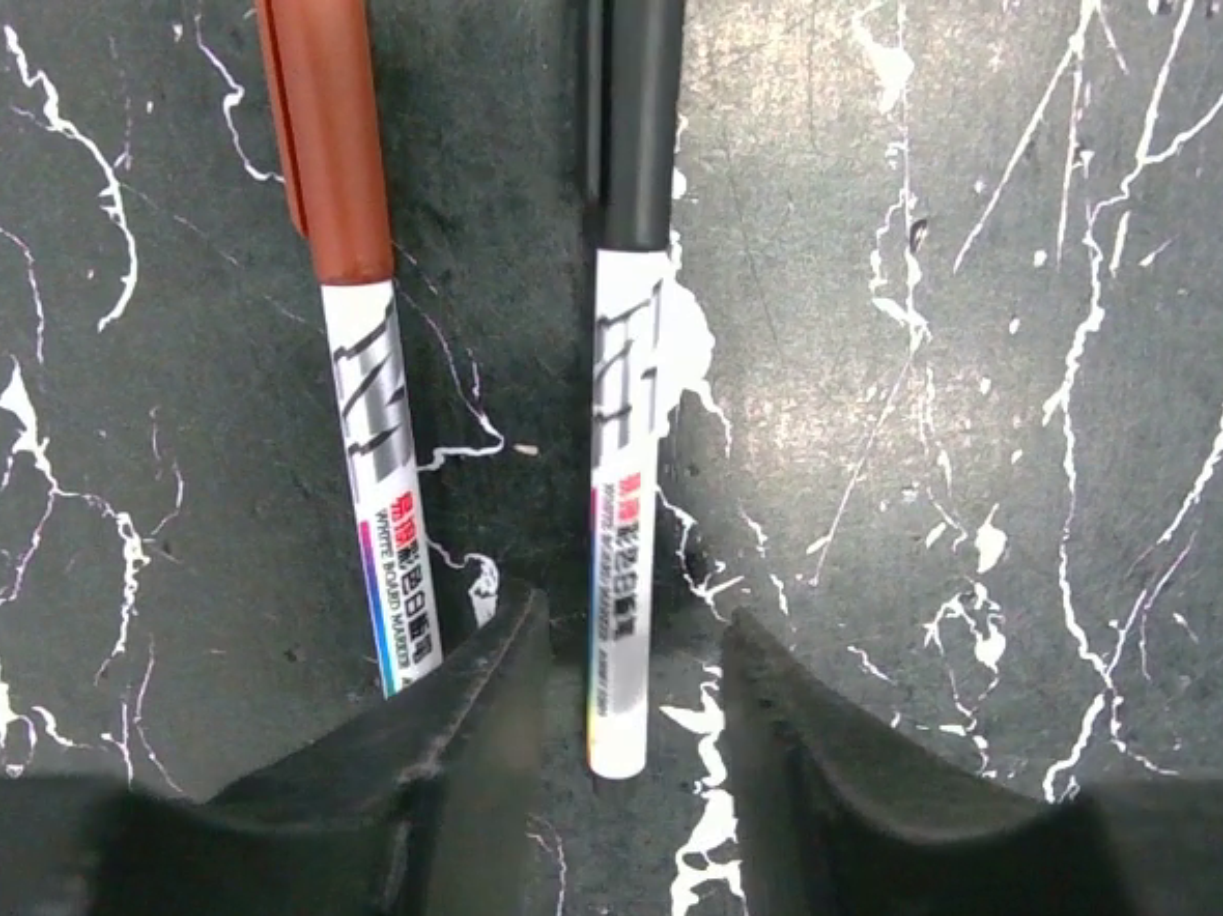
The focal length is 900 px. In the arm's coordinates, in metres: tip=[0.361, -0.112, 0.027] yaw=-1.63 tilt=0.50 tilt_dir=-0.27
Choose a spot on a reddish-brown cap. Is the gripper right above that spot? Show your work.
Reddish-brown cap: at (336, 222)
Going straight down, the gripper lands at: (629, 618)
Error right in the picture ≈ -0.039 m
Error up in the picture ≈ 0.064 m
Picture right, in the arm's axes = (cos(yaw), sin(yaw)) = (cos(-1.63), sin(-1.63)) = (-0.059, -0.998)
Picture up, in the arm's axes = (-sin(yaw), cos(yaw)) = (0.998, -0.059)
Move = error right · picture right + error up · picture up = -0.039 · (-0.059, -0.998) + 0.064 · (0.998, -0.059) = (0.066, 0.035) m
Goal = tip + move = (0.361, -0.112) + (0.066, 0.035) = (0.427, -0.077) m
Length of the move = √(0.066² + 0.035²) = 0.075 m
Lined up (within 0.02 m)? 0.075 ≥ 0.02, so no
